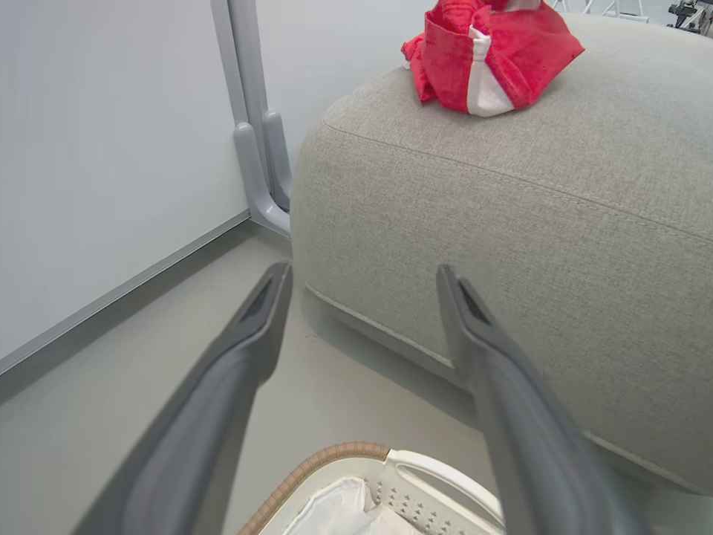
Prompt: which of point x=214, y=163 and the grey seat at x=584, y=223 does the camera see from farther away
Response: point x=214, y=163

